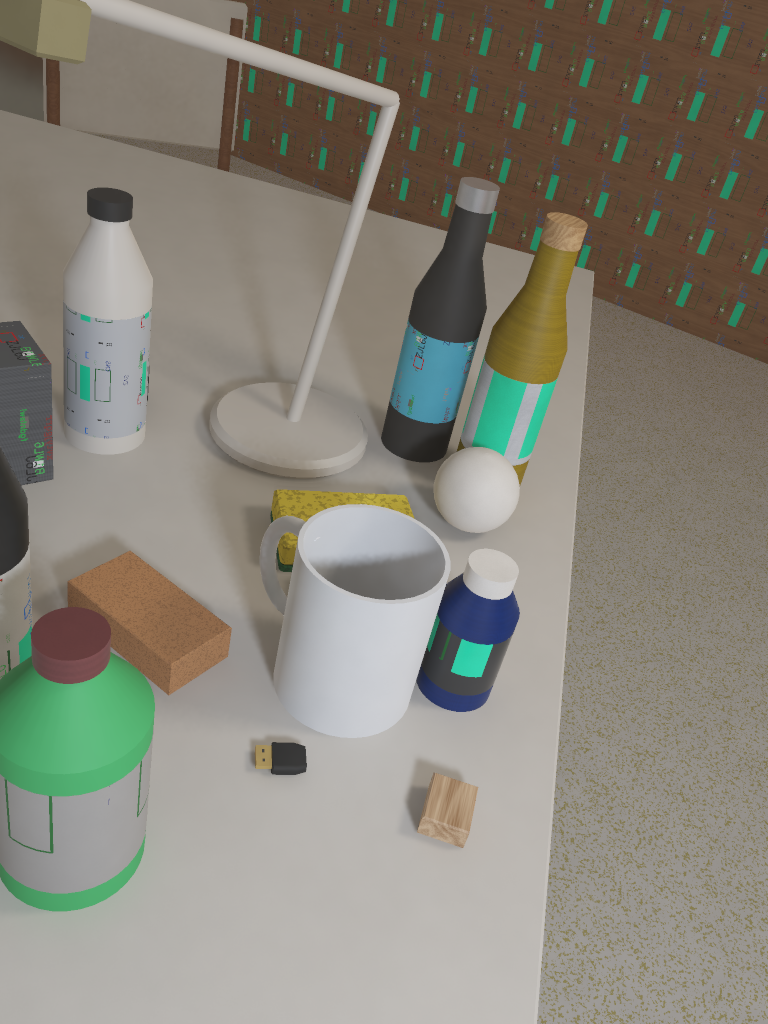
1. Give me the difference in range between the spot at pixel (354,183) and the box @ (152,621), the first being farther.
3176 mm
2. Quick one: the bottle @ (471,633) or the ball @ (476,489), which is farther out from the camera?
the ball
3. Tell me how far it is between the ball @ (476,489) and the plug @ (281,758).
263 mm
